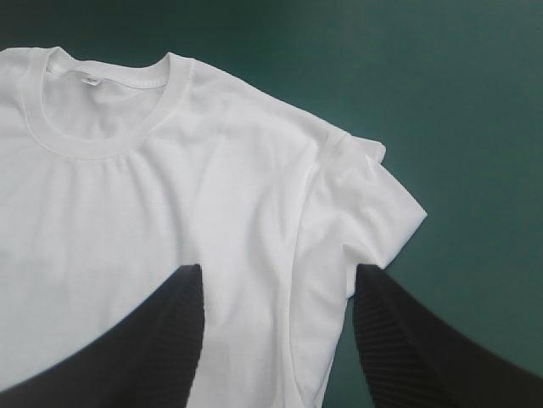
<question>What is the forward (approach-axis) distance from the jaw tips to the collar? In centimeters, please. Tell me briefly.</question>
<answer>Around 31.0 cm forward.</answer>
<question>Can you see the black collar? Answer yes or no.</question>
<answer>No</answer>
